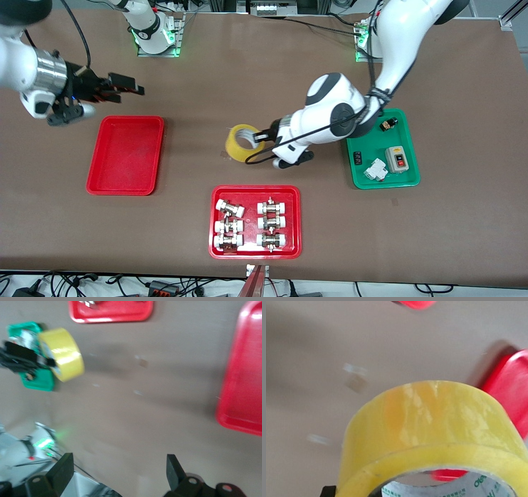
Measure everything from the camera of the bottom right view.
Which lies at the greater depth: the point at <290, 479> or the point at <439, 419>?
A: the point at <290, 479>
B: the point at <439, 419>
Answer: A
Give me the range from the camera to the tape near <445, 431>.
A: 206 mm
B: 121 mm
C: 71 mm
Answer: B
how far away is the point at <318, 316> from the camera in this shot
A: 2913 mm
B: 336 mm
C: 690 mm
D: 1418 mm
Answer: B
